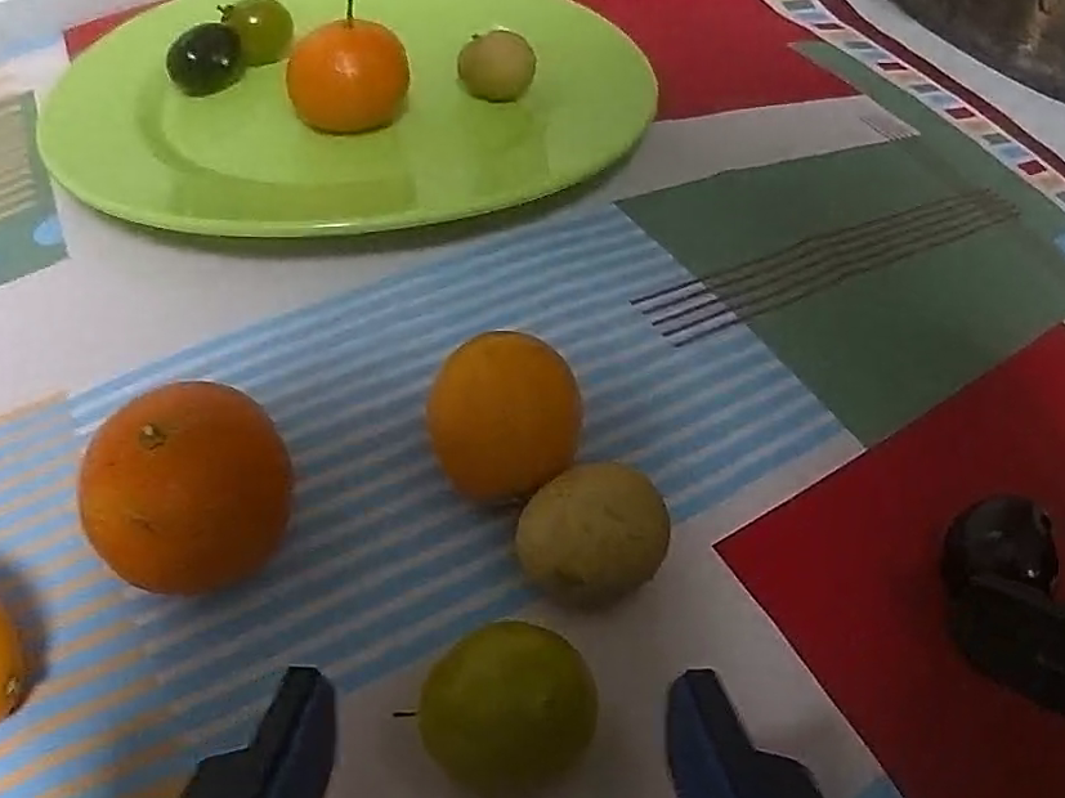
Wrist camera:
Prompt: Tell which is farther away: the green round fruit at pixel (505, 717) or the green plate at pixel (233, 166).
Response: green plate

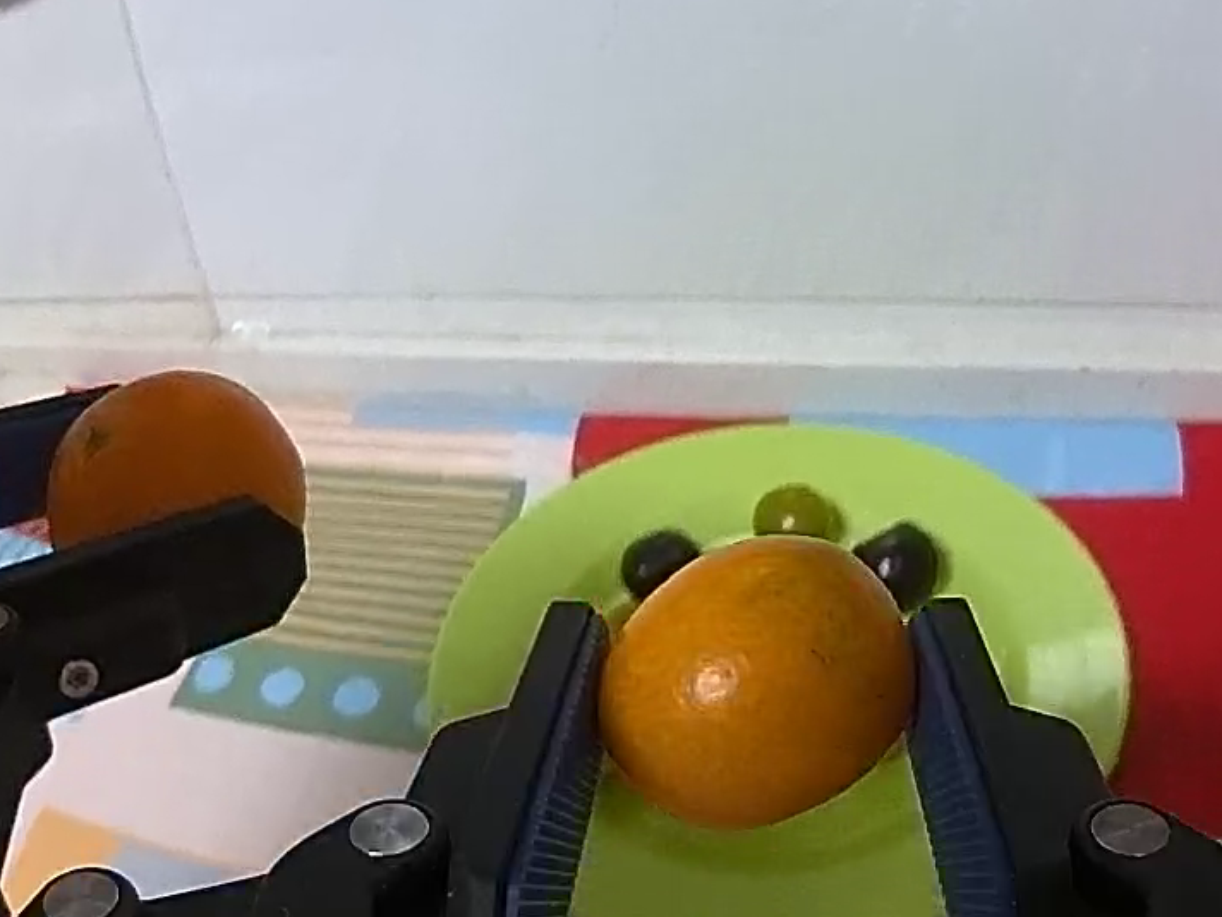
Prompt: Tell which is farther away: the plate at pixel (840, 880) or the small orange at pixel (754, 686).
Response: plate

